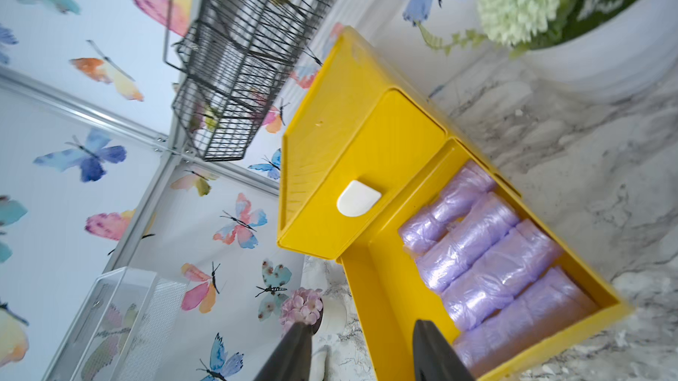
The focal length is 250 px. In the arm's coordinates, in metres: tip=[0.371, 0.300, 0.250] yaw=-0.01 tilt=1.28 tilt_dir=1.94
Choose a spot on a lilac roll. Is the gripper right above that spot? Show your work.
Lilac roll: pixel (521, 256)
Spot straight below the gripper: (504, 360)
Error right in the picture ≈ 0.021 m
Error up in the picture ≈ 0.062 m
Picture right, in the arm's axes = (cos(yaw), sin(yaw)) = (cos(-0.01), sin(-0.01)) = (1.000, -0.010)
Picture up, in the arm's axes = (-sin(yaw), cos(yaw)) = (0.010, 1.000)
Move = error right × picture right + error up × picture up = 0.021 × (1.000, -0.010) + 0.062 × (0.010, 1.000) = (0.022, 0.062) m
New position = tip + move = (0.371, 0.300) + (0.022, 0.062) = (0.393, 0.362) m
Length of the move = √(0.022² + 0.062²) = 0.066 m
Lined up (within 0.02 m)? 0.066 ≥ 0.02, so no
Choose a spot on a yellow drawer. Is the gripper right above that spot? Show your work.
Yellow drawer: pixel (389, 145)
Spot straight below the gripper: (504, 360)
Error right in the picture ≈ -0.012 m
Error up in the picture ≈ 0.139 m
Picture right, in the arm's axes = (cos(yaw), sin(yaw)) = (cos(-0.01), sin(-0.01)) = (1.000, -0.010)
Picture up, in the arm's axes = (-sin(yaw), cos(yaw)) = (0.010, 1.000)
Move = error right × picture right + error up × picture up = -0.012 × (1.000, -0.010) + 0.139 × (0.010, 1.000) = (-0.011, 0.139) m
New position = tip + move = (0.371, 0.300) + (-0.011, 0.139) = (0.360, 0.439) m
Length of the move = √((-0.011)² + 0.139²) = 0.139 m
Lined up (within 0.02 m)? 0.139 ≥ 0.02, so no
